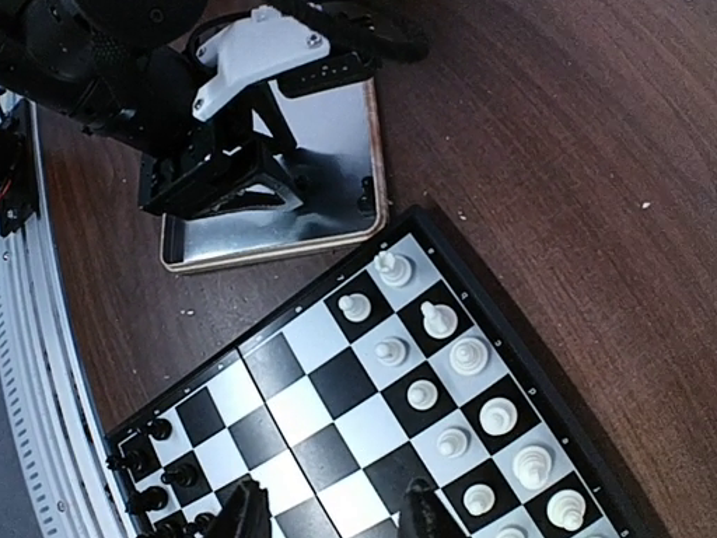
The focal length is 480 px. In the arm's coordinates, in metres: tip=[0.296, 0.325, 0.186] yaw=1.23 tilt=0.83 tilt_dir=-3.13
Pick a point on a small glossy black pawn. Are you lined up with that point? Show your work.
Small glossy black pawn: at (154, 498)
Going straight down, the gripper lands at: (439, 446)
Gap right in the picture ≈ -0.187 m
Gap up in the picture ≈ -0.042 m
Picture right, in the arm's axes = (cos(yaw), sin(yaw)) = (cos(1.23), sin(1.23)) = (0.334, 0.942)
Picture up, in the arm's axes = (-sin(yaw), cos(yaw)) = (-0.942, 0.334)
Move = gap right × picture right + gap up × picture up = -0.187 × (0.334, 0.942) + (-0.042) × (-0.942, 0.334) = (-0.023, -0.190) m
Goal = tip + move = (0.296, 0.325) + (-0.023, -0.190) = (0.273, 0.135) m
Distance to move = √((-0.023)² + (-0.190)²) = 0.191 m
Lined up (within 0.02 m)? 0.191 ≥ 0.02, so no
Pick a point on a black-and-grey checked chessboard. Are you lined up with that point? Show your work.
Black-and-grey checked chessboard: at (297, 411)
Going straight down, the gripper lands at: (439, 446)
Gap right in the picture ≈ -0.081 m
Gap up in the picture ≈ 0.022 m
Picture right, in the arm's axes = (cos(yaw), sin(yaw)) = (cos(1.23), sin(1.23)) = (0.334, 0.942)
Picture up, in the arm's axes = (-sin(yaw), cos(yaw)) = (-0.942, 0.334)
Move = gap right × picture right + gap up × picture up = -0.081 × (0.334, 0.942) + 0.022 × (-0.942, 0.334) = (-0.048, -0.069) m
Goal = tip + move = (0.296, 0.325) + (-0.048, -0.069) = (0.248, 0.256) m
Distance to move = √((-0.048)² + (-0.069)²) = 0.084 m
Lined up (within 0.02 m)? 0.084 ≥ 0.02, so no
